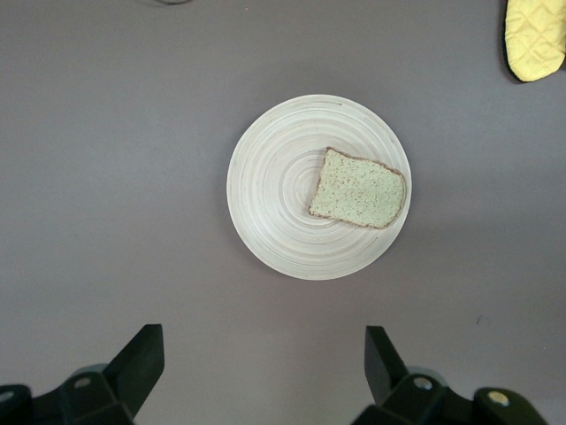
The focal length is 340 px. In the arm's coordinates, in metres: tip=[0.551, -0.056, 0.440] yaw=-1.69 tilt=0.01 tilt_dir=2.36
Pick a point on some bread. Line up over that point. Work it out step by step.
Bread: at (360, 192)
Going straight down, the gripper lands at: (281, 228)
Offset right in the picture: about 0.131 m
Offset up in the picture: about 0.060 m
Picture right, in the arm's axes = (cos(yaw), sin(yaw)) = (cos(-1.69), sin(-1.69)) = (-0.119, -0.993)
Picture up, in the arm's axes = (-sin(yaw), cos(yaw)) = (0.993, -0.119)
Move = offset right * picture right + offset up * picture up = 0.131 * (-0.119, -0.993) + 0.060 * (0.993, -0.119) = (0.044, -0.137) m
New position = tip + move = (0.551, -0.056) + (0.044, -0.137) = (0.595, -0.193) m
Distance to move = sqrt(0.044^2 + (-0.137)^2) = 0.144 m
Lined up before the move (within 0.02 m)? 0.144 >= 0.02, so no
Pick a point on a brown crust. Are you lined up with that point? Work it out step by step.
Brown crust: at (393, 170)
Going straight down, the gripper lands at: (281, 228)
Offset right in the picture: about 0.183 m
Offset up in the picture: about 0.094 m
Picture right, in the arm's axes = (cos(yaw), sin(yaw)) = (cos(-1.69), sin(-1.69)) = (-0.119, -0.993)
Picture up, in the arm's axes = (-sin(yaw), cos(yaw)) = (0.993, -0.119)
Move = offset right * picture right + offset up * picture up = 0.183 * (-0.119, -0.993) + 0.094 * (0.993, -0.119) = (0.072, -0.193) m
New position = tip + move = (0.551, -0.056) + (0.072, -0.193) = (0.623, -0.249) m
Distance to move = sqrt(0.072^2 + (-0.193)^2) = 0.206 m
Lined up (within 0.02 m)? 0.206 >= 0.02, so no
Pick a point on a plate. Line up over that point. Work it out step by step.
Plate: at (276, 163)
Going straight down, the gripper lands at: (281, 228)
Offset right in the picture: about -0.007 m
Offset up in the picture: about 0.111 m
Picture right, in the arm's axes = (cos(yaw), sin(yaw)) = (cos(-1.69), sin(-1.69)) = (-0.119, -0.993)
Picture up, in the arm's axes = (-sin(yaw), cos(yaw)) = (0.993, -0.119)
Move = offset right * picture right + offset up * picture up = -0.007 * (-0.119, -0.993) + 0.111 * (0.993, -0.119) = (0.111, -0.006) m
New position = tip + move = (0.551, -0.056) + (0.111, -0.006) = (0.662, -0.062) m
Distance to move = sqrt(0.111^2 + (-0.006)^2) = 0.111 m
Lined up before the move (within 0.02 m)? 0.111 >= 0.02, so no
